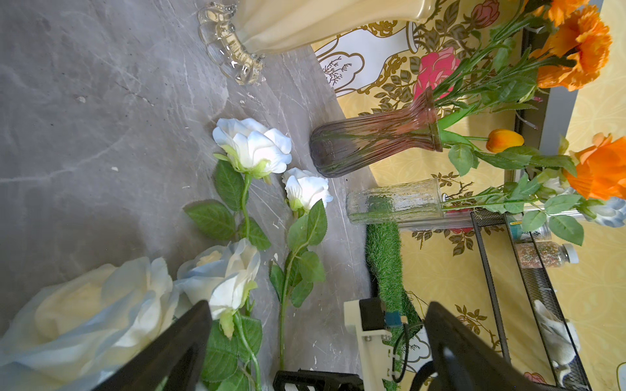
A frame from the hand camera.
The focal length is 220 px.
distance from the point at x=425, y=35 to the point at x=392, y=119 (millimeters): 256
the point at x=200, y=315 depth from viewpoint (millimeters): 88
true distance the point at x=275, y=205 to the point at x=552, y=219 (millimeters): 550
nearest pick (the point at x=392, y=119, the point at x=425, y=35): point at x=392, y=119
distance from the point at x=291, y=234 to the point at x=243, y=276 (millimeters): 121
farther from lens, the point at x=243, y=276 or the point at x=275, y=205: point at x=275, y=205
